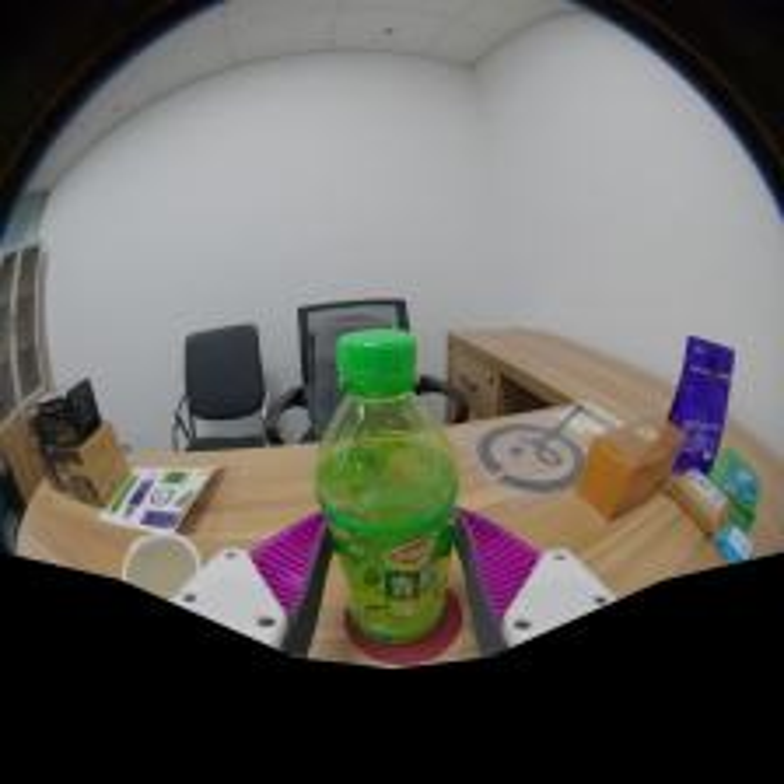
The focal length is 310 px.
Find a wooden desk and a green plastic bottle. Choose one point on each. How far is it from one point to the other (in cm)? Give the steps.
Wooden desk: at (579, 526), depth ≈ 24.5 cm
Green plastic bottle: at (386, 491), depth ≈ 10.4 cm
Difference across the image ≈ 21.7 cm
Depth difference = 24.5 − 10.4 = 14.1 cm
Straight-line distance = √(difference across the image² + depth difference²) = √(21.7² + 14.1²) = 25.9 cm
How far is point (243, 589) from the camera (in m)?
0.068
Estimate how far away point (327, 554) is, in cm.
11.8
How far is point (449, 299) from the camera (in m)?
1.532
